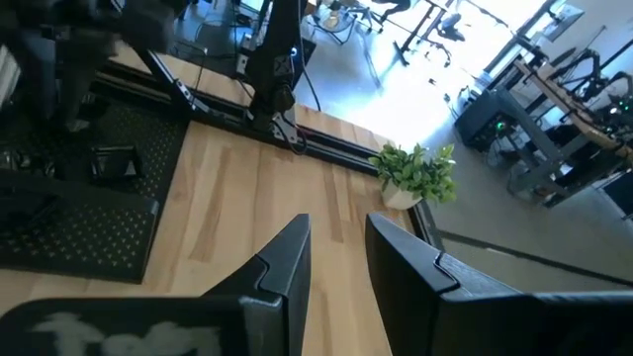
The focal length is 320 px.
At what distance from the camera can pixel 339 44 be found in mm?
3826

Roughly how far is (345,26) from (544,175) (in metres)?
2.758

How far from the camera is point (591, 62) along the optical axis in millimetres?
3240

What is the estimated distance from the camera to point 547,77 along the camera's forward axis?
3.245m

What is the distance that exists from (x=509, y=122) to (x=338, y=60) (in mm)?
1894

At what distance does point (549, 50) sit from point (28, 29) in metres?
4.660

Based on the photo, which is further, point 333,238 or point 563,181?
point 563,181

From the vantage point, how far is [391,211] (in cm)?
69.4

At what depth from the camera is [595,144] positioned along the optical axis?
2.892 m

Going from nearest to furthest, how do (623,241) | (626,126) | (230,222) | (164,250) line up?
1. (164,250)
2. (230,222)
3. (626,126)
4. (623,241)

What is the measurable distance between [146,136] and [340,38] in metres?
3.855

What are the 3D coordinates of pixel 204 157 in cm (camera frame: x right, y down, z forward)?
(-19.0, -3.1, 55.5)

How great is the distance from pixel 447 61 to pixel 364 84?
6.879 feet

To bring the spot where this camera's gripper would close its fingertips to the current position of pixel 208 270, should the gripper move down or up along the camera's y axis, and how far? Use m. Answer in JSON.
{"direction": "down", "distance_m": 0.108}

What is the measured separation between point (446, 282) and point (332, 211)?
553mm

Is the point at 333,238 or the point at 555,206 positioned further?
the point at 555,206

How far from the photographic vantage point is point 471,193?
109.49 inches

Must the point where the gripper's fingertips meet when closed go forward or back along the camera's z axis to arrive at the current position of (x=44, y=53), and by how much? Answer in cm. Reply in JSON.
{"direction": "forward", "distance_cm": 16.7}

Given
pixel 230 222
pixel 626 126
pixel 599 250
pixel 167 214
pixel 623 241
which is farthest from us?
pixel 623 241

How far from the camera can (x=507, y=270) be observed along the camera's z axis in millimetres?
2247

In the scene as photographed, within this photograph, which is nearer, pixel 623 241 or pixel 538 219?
pixel 538 219

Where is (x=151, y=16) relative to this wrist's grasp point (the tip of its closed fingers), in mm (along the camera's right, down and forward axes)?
(-148, -153, 161)

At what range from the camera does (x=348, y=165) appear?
722 millimetres

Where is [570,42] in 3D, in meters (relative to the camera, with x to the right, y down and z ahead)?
(2.854, -1.490, 3.551)

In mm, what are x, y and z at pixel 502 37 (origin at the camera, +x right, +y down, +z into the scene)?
(2489, -1830, 4209)

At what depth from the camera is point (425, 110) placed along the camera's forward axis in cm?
364.4

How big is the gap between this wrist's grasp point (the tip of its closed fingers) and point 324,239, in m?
0.459
